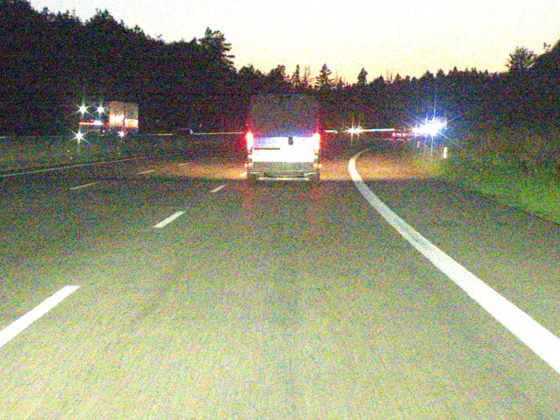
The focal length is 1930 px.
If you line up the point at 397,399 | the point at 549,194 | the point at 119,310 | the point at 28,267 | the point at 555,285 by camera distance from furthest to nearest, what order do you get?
the point at 549,194
the point at 28,267
the point at 555,285
the point at 119,310
the point at 397,399

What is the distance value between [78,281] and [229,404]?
335 inches

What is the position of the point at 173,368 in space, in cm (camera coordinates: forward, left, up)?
(1241, 68, -101)

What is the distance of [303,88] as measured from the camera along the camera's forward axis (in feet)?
167

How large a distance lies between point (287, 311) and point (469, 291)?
282 centimetres

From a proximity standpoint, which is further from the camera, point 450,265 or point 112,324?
point 450,265

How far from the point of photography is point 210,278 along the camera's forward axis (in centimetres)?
1969

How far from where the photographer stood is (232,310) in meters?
16.5

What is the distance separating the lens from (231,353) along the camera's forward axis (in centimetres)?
1336

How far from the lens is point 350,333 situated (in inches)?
578

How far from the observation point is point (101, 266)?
21283 millimetres

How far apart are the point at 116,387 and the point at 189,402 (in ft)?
2.55

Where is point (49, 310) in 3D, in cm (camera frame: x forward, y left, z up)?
(1625, 193, -84)

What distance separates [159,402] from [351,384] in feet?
4.48

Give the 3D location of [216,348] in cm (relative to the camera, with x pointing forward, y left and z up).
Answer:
(1371, 45, -97)

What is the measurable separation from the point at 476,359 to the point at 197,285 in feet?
19.8

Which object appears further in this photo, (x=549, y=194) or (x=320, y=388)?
(x=549, y=194)

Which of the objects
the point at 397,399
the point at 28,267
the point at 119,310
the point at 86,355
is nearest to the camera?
the point at 397,399

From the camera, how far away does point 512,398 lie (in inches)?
445

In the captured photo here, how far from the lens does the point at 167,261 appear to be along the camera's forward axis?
22.4m

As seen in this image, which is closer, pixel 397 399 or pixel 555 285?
pixel 397 399

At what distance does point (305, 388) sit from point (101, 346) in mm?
2487

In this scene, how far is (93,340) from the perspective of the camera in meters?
14.0
